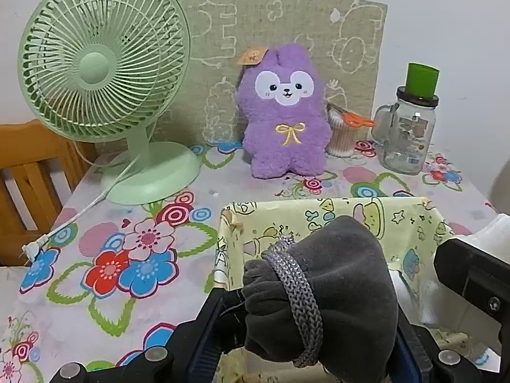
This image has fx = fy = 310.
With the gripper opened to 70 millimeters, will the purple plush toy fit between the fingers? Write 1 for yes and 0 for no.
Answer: 0
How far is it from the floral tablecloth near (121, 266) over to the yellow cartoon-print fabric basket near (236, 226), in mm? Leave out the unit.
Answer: 174
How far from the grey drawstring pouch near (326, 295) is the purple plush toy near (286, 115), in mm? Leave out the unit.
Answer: 390
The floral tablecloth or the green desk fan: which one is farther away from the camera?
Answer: floral tablecloth
